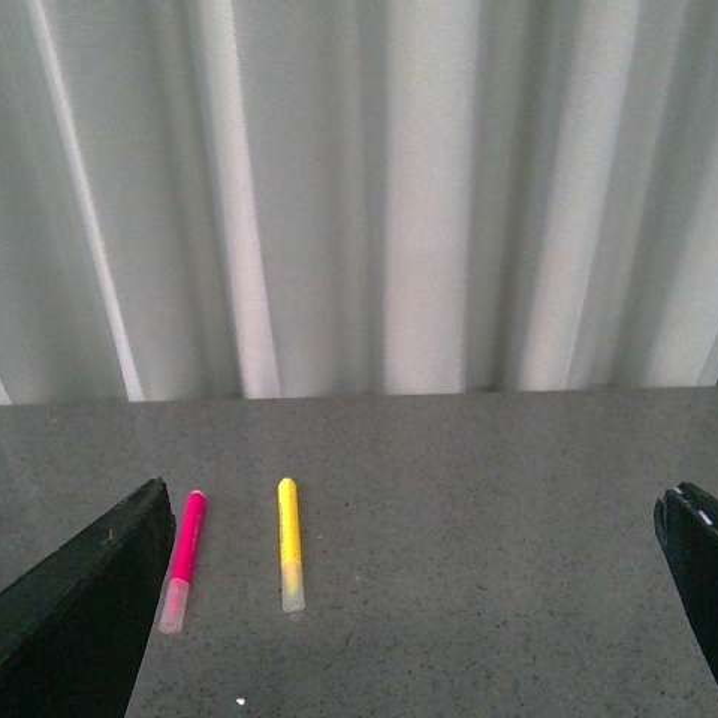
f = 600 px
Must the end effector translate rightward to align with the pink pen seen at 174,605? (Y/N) N.
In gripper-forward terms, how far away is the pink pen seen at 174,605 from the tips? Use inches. 7.9 inches.
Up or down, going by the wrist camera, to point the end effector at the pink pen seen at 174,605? The gripper should go down.
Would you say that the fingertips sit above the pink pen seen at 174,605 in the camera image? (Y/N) Y.
